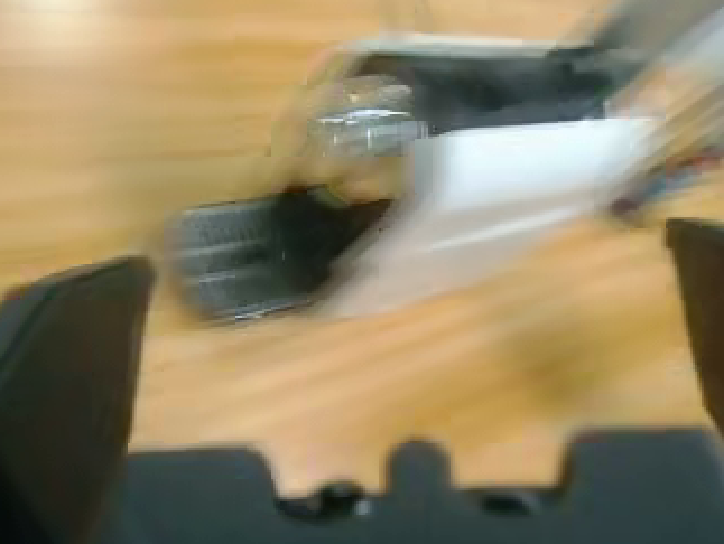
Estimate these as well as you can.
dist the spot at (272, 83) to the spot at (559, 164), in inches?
11.1
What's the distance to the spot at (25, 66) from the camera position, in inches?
18.3
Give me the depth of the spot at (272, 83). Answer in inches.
22.4
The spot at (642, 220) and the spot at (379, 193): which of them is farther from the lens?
spot at (642, 220)
